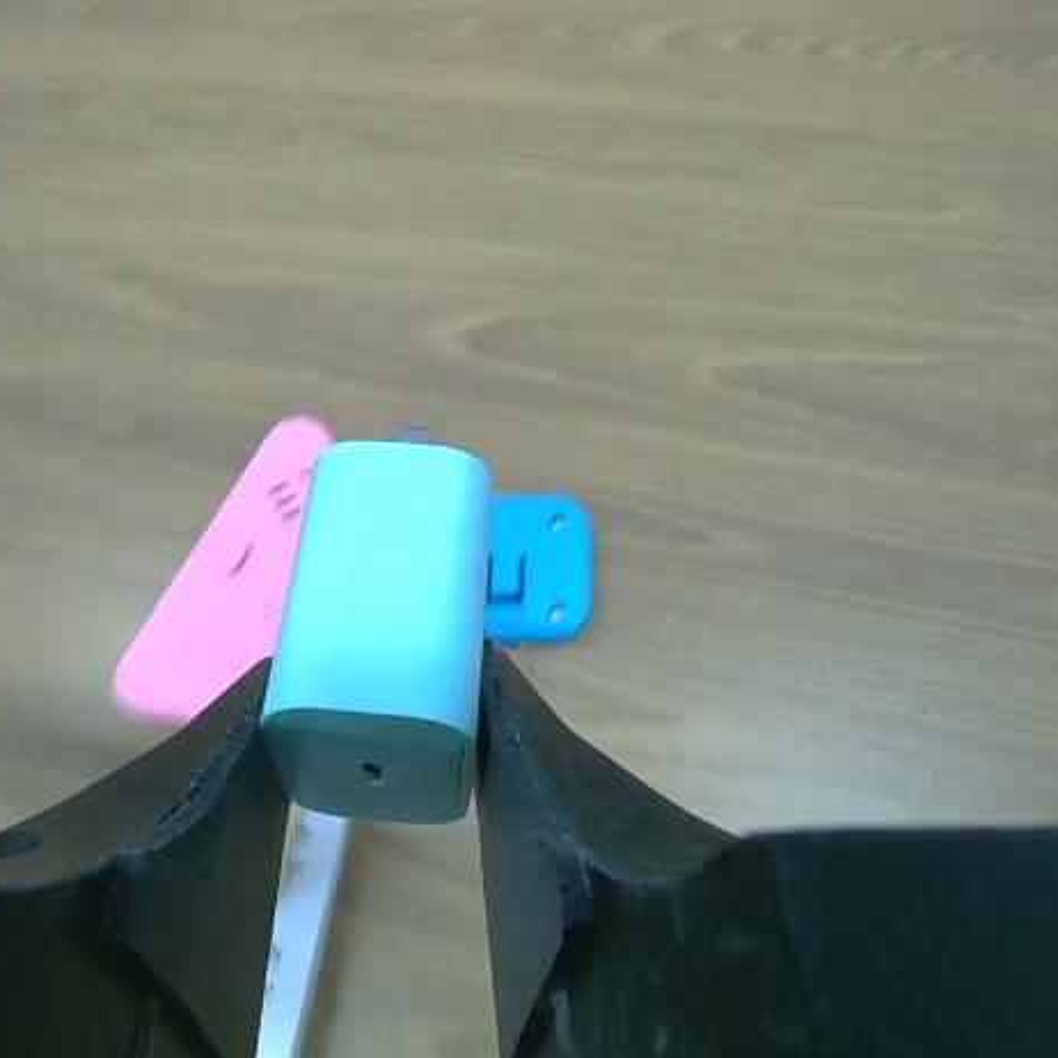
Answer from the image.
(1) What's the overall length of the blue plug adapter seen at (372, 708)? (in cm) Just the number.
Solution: 5.2
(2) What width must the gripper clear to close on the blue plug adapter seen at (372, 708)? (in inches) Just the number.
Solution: 1.0
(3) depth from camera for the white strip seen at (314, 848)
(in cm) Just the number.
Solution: 31.8
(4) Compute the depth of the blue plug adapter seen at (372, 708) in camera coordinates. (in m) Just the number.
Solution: 0.107
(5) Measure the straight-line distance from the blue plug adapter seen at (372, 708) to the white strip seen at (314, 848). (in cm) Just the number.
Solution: 22.9
